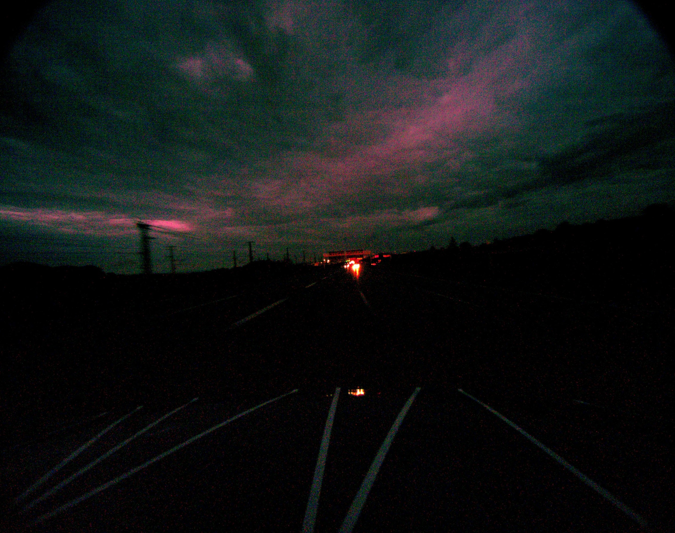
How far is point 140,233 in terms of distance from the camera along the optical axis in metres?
39.9

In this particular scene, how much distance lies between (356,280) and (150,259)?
37.8 m

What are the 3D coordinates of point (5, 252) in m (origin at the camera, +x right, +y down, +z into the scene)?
(-38.66, -1.91, 27.50)

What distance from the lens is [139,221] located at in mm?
39812

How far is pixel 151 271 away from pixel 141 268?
1.40 m

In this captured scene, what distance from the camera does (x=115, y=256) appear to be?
40342 mm

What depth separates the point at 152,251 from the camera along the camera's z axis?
41.2 metres

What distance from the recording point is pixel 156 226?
4130cm

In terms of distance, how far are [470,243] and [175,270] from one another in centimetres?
9415

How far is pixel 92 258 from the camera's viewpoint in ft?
122

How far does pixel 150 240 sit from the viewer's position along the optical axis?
40.6 meters

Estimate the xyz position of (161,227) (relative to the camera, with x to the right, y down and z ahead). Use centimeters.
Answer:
(-3145, -735, 4199)

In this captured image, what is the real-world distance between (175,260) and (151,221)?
4268 centimetres

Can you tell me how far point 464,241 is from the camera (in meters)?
73.3

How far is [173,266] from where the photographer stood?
77125mm

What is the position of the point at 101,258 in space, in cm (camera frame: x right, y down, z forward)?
(-3820, -174, 3810)
